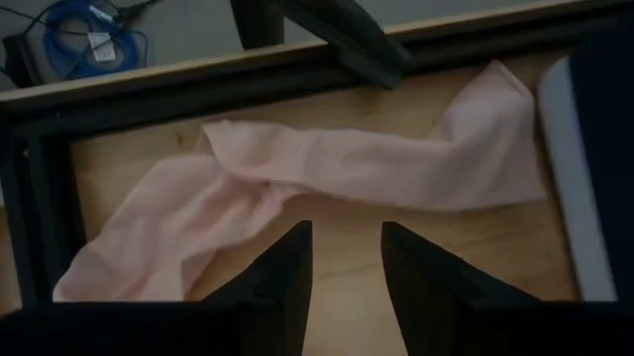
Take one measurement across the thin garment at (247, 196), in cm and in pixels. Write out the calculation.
Actual size ≈ 23.7 cm
Opposite edges: (93, 240), (533, 116)
Size in pixels = √((533 - 93)² + (240 - 116)²) = 457 px
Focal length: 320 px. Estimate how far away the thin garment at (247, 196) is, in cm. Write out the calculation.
Distance from the camera = focal length · actual size / size in pixels = 320 · 23.7 / 457 = 16.6 cm
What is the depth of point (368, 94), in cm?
17.7
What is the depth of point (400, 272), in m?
0.088
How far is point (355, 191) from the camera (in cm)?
15.6
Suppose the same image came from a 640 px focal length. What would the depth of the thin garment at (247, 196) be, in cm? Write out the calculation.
Distance from the camera = focal length · actual size / size in pixels = 640 · 23.7 / 457 = 33.2 cm
